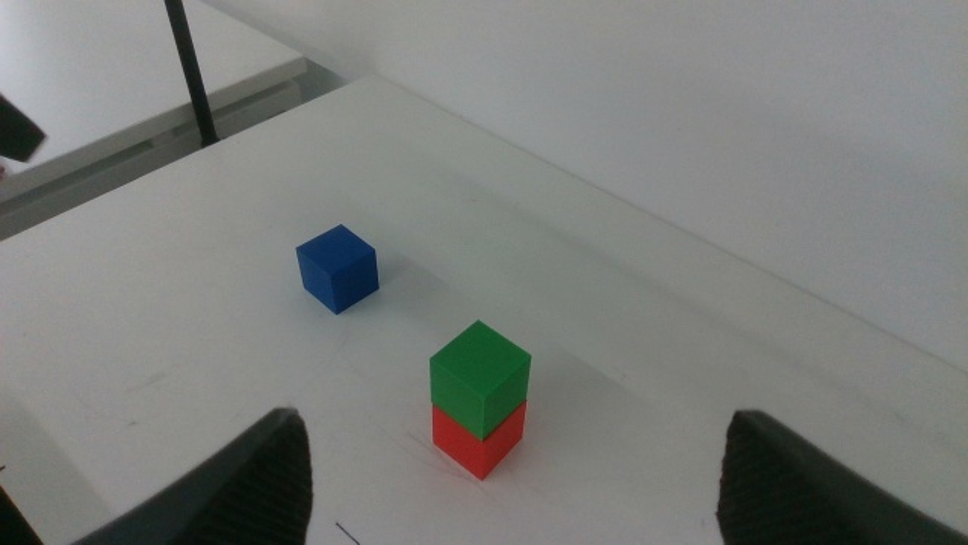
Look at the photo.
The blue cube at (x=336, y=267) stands 55 millimeters high.
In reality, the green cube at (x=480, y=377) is 68 millimeters wide.
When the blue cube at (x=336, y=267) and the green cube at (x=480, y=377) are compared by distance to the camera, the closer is the green cube.
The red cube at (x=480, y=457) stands 45 millimeters high.
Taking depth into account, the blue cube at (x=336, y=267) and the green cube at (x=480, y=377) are 198 millimeters apart.
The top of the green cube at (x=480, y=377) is 103 millimeters above the work surface.
